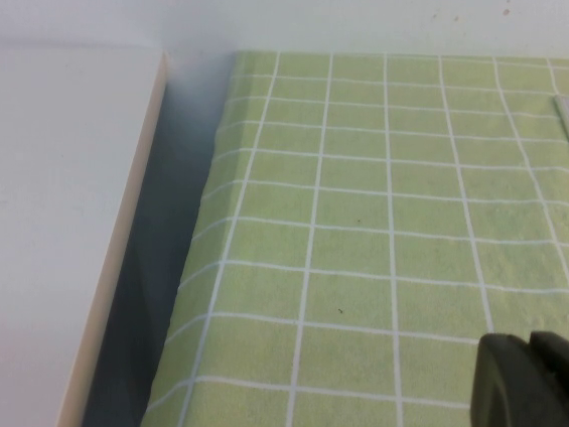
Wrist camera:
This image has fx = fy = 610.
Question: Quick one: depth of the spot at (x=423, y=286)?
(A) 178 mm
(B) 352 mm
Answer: (B)

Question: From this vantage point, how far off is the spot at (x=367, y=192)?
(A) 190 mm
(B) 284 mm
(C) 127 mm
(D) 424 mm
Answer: (D)

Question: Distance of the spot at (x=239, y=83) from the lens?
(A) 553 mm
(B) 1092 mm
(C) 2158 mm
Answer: (A)

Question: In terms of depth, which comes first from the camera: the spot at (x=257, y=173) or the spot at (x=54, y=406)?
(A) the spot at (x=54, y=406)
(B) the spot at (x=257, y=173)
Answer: (A)

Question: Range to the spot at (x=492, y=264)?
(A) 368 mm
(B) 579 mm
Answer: (A)

